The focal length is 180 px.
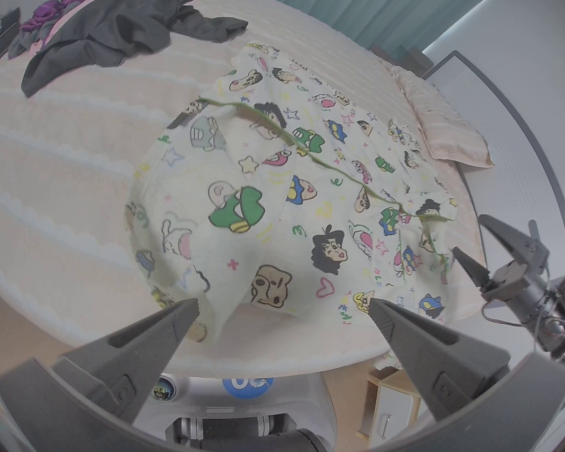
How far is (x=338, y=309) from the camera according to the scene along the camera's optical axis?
0.602 feet

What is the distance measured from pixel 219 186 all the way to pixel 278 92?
0.198 meters

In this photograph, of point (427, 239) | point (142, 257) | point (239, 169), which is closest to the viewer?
point (142, 257)

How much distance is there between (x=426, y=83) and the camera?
2.229ft

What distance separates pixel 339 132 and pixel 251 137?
0.167 metres

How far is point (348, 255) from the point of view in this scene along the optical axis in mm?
210

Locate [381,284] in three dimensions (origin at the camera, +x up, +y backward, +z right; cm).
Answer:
(-8.0, -22.2, 13.4)

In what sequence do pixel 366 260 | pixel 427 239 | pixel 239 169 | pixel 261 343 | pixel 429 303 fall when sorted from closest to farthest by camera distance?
pixel 261 343, pixel 239 169, pixel 366 260, pixel 429 303, pixel 427 239

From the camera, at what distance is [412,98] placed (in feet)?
1.904

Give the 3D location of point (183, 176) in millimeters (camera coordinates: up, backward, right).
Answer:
(47, -158, -97)

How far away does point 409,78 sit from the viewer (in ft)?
2.043

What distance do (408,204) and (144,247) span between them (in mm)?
396

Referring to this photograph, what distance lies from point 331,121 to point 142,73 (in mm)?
312

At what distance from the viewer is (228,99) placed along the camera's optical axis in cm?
18.6

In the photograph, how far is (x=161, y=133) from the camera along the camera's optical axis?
16.0 centimetres

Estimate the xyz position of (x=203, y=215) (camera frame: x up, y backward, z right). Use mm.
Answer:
(9, -155, -71)

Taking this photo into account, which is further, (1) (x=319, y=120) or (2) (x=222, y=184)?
(1) (x=319, y=120)

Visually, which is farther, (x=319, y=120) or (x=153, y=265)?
(x=319, y=120)

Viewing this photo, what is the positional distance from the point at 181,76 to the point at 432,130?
809 millimetres

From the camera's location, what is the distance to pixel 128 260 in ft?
0.398

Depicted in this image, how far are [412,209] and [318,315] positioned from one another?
273 mm

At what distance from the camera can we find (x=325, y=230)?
210 millimetres

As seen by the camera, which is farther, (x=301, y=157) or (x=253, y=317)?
(x=301, y=157)
